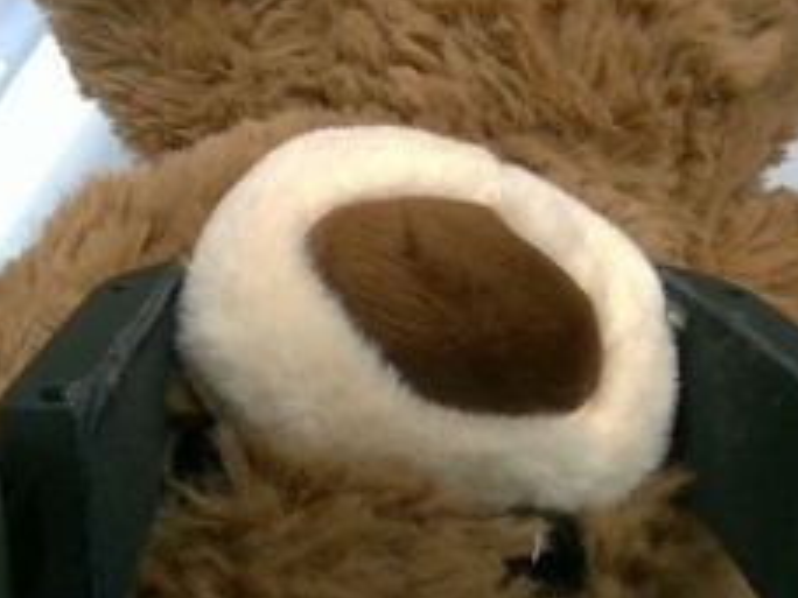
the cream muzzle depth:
0.093 m
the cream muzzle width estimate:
0.062 m
